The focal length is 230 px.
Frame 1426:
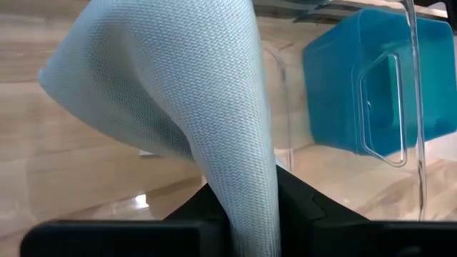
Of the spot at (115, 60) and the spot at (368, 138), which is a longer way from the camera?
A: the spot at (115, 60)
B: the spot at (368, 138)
B
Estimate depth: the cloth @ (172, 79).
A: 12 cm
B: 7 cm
B
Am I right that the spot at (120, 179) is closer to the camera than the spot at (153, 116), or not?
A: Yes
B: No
B
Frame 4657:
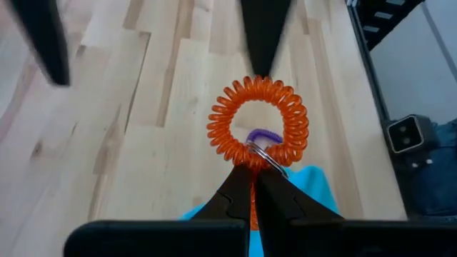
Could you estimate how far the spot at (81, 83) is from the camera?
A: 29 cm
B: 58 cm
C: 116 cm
A
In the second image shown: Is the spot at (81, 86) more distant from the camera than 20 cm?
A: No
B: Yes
B
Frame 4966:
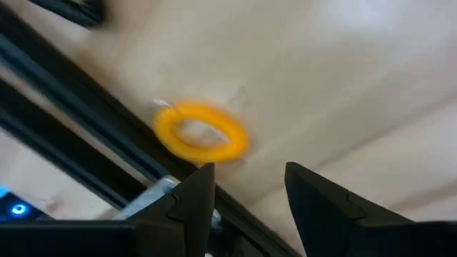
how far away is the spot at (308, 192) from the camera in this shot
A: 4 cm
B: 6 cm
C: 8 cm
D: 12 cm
C
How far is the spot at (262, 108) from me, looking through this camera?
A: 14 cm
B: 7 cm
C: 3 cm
A
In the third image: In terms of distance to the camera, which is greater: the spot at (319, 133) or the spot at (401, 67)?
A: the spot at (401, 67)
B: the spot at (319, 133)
B
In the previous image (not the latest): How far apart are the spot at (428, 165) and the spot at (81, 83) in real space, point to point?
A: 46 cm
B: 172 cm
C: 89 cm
A
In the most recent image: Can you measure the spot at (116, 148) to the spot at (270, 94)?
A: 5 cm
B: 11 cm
B
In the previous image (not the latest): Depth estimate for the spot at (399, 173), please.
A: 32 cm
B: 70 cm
A
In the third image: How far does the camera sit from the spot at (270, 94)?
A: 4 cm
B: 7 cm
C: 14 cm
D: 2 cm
C
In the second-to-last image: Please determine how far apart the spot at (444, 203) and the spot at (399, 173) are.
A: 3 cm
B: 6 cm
B
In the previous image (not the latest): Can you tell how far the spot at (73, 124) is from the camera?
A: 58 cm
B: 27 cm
B
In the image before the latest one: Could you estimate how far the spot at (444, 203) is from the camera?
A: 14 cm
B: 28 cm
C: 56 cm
B
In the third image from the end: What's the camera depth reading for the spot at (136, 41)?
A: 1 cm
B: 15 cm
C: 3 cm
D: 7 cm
D
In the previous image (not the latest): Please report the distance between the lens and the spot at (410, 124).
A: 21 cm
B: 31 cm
B
